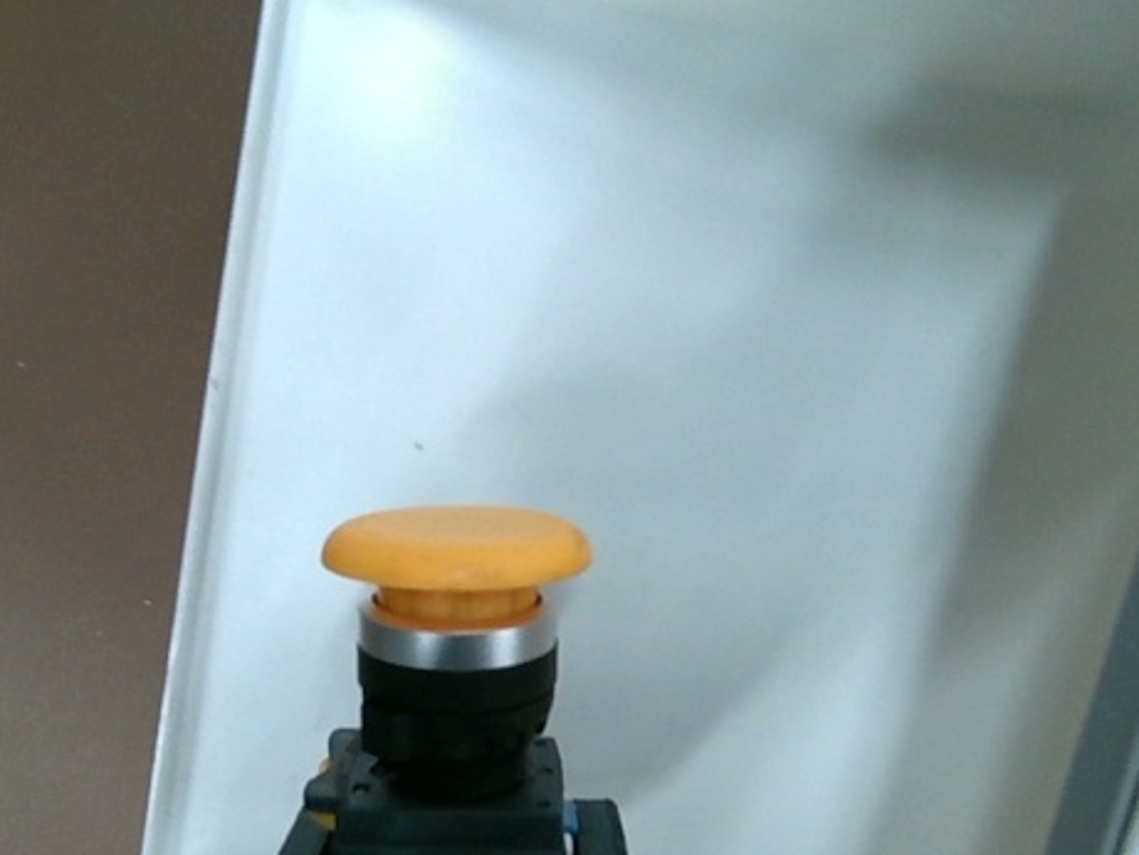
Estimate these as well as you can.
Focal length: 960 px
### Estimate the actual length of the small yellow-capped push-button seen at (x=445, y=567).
37 mm

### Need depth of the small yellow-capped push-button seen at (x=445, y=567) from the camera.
131 mm

